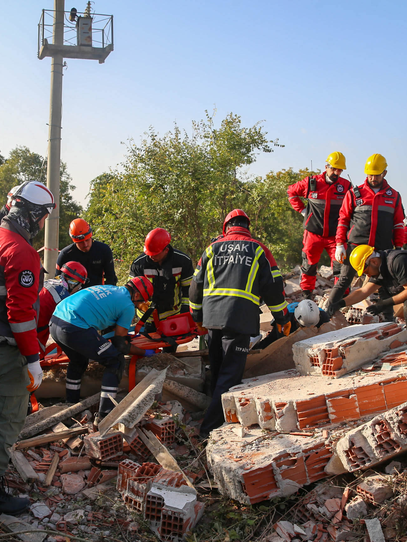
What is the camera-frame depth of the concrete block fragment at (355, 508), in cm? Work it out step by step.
Edges: (347, 517), (365, 503)
Real size across the line of sight: about 14.1 cm
Size in the image = sqrt((365 - 347)^2 + (517 - 503)^2) = 23 px
Focal length: about 490 px
Distance from the camera = focal length * real size / size in the image = 490 * 14.1 / 23 = 300.4 cm
